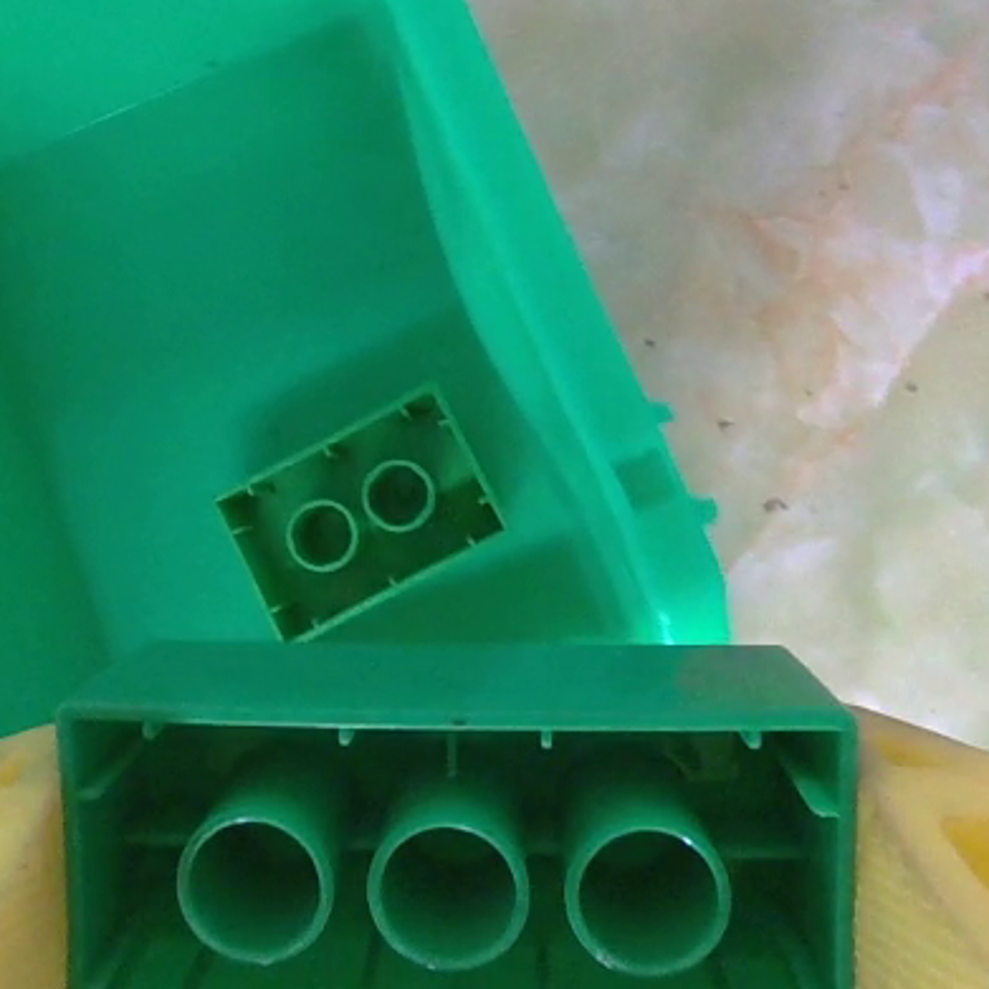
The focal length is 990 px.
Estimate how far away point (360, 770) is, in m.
0.079
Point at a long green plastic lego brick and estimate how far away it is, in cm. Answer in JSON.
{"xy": [299, 813], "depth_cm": 7.2}
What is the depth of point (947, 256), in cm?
20.3
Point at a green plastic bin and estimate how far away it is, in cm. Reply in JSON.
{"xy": [135, 299], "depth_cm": 21.2}
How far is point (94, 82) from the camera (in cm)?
20.0
